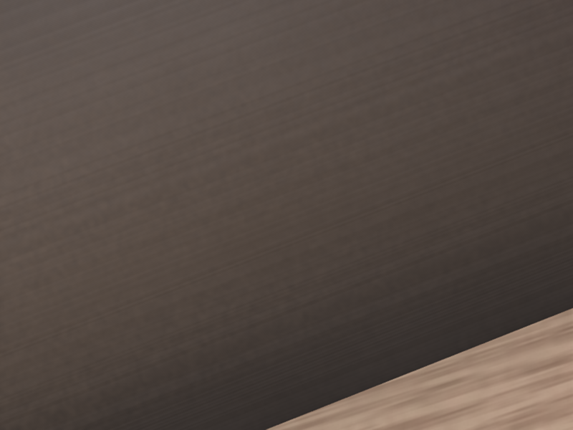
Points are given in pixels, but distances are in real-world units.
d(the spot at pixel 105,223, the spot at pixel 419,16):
9.2 centimeters
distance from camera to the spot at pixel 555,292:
25.8 centimeters
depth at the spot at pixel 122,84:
18.1 centimeters
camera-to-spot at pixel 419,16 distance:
19.0 centimeters
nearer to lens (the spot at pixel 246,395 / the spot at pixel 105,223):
the spot at pixel 105,223
